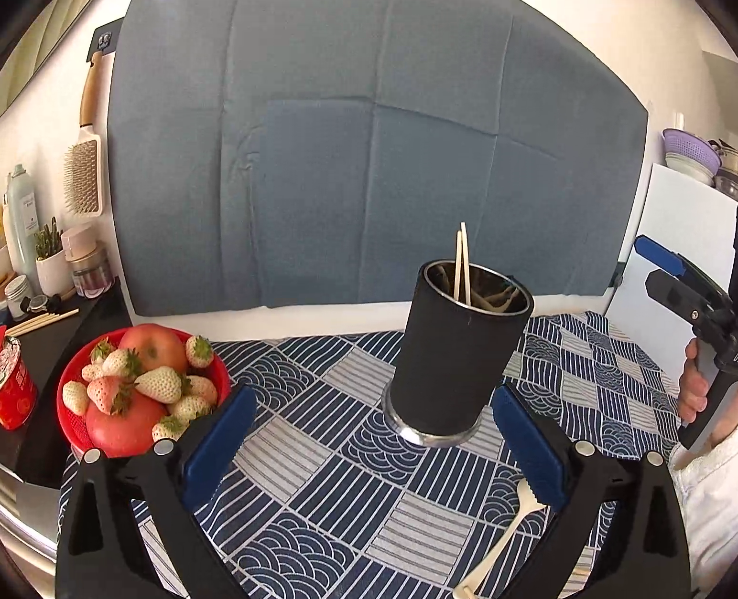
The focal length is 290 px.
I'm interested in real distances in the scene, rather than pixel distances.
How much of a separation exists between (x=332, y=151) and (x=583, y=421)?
49.4cm

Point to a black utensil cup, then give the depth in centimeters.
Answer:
(457,362), 22.3 centimeters

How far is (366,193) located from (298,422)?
300mm

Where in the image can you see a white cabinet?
(680, 240)

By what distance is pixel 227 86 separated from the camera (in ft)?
0.853

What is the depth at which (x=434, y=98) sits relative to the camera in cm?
33.3

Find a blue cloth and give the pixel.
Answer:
[374,158]

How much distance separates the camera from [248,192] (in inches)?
13.47

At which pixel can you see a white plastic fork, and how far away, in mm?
(527,504), 195 mm

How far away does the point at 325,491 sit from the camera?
0.701ft

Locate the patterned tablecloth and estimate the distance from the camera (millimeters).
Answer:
[326, 470], 233 millimeters

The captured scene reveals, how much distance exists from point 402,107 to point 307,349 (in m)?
0.347

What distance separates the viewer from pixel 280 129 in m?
0.311

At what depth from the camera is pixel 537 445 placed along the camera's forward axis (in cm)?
7.0

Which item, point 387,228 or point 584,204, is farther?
point 584,204

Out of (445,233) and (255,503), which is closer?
(255,503)

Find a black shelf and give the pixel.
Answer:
(45, 345)

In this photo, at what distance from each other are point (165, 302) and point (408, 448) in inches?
15.84

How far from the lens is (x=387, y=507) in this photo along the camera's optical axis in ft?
0.675

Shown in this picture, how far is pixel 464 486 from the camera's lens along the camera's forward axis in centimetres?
22.7

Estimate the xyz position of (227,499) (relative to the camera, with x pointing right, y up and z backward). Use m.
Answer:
(-0.120, -0.167, -0.184)

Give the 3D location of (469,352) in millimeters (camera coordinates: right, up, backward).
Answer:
(77, -40, -214)

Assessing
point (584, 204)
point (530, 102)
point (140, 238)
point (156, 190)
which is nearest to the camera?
point (156, 190)
